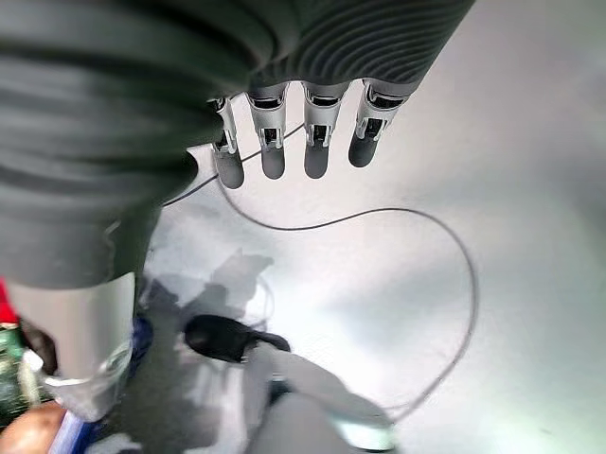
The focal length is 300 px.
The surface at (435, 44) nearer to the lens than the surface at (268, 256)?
yes
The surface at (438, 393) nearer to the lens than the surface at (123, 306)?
no
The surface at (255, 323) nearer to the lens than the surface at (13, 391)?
no
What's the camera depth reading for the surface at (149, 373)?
545 millimeters or so.
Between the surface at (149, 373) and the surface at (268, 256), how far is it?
I get 307 millimeters.
